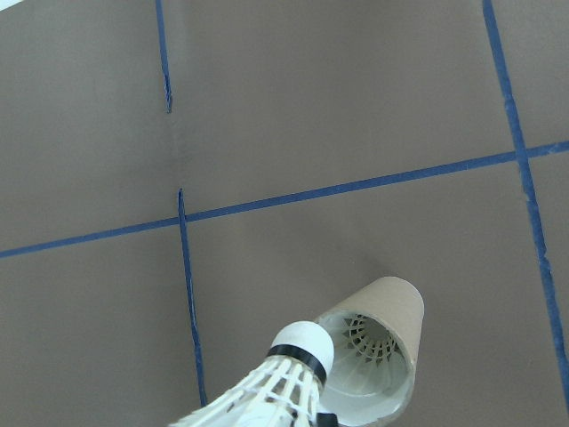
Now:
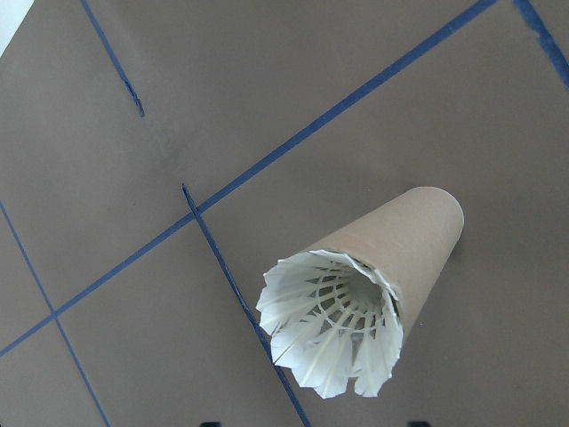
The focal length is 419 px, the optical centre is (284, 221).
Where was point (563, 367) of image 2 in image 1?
out of view
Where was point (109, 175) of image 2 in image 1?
[107, 150]
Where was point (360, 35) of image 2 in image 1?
[394, 137]
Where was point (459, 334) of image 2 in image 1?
hidden
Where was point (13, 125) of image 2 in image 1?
[23, 61]
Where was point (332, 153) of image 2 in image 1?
[332, 220]
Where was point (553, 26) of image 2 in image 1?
[541, 198]
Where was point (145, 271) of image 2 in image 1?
[103, 253]
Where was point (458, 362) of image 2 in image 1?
out of view
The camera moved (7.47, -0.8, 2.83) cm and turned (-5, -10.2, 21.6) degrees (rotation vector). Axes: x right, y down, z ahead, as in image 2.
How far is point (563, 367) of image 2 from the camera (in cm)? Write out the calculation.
In image 1: out of view, so can't triangulate
Depth by eye ~ 35.3 cm
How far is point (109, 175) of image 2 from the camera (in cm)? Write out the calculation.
In image 1: (107, 150)
Lens distortion: small
Without the rotation = (107, 150) rotated by (5, 10.2, -21.6) degrees = (167, 172)
Parallax in x = 167 - 109 = 58 px
Pixels from centre = 167 - 284 = -117 px
Depth = (focal length * move right - pixels from centre * move ahead) / parallax = (419 * 7.47 - (-117) * 2.83) / 58 = (3129.93 - (-331.11)) / 58 = 3461.04 / 58 = 59.7 cm
